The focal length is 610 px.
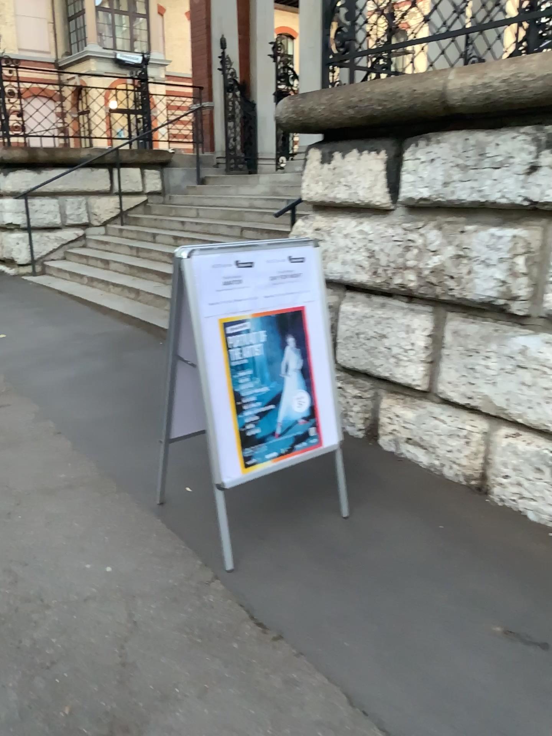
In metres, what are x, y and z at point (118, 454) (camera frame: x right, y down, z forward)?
(-0.81, 0.49, 3.16)

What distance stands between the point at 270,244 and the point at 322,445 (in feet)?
2.75

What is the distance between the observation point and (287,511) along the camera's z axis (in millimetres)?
2652

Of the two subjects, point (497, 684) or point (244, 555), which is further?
point (244, 555)

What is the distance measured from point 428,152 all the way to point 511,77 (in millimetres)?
541

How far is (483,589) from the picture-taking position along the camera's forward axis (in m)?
2.18

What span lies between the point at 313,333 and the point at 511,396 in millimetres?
937

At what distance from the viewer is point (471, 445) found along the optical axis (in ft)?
9.33

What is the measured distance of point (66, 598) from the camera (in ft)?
6.91

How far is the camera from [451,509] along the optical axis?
2689 millimetres

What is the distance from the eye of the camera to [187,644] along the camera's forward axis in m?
1.92

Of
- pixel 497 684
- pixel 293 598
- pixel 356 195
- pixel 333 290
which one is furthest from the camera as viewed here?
pixel 333 290

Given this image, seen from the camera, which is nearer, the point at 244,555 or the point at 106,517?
the point at 244,555

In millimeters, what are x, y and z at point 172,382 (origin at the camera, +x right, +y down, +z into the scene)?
(-408, 90, 2439)

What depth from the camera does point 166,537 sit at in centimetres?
245

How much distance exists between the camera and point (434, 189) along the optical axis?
2.83 metres

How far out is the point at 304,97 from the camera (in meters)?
3.34

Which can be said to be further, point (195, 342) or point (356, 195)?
point (356, 195)

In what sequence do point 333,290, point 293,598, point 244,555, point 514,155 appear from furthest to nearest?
1. point 333,290
2. point 514,155
3. point 244,555
4. point 293,598

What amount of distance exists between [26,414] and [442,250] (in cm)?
253

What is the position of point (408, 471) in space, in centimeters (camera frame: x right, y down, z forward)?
(66, 55, 303)

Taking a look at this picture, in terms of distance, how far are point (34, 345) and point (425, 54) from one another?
350 centimetres

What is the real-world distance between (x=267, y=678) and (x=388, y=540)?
2.77ft
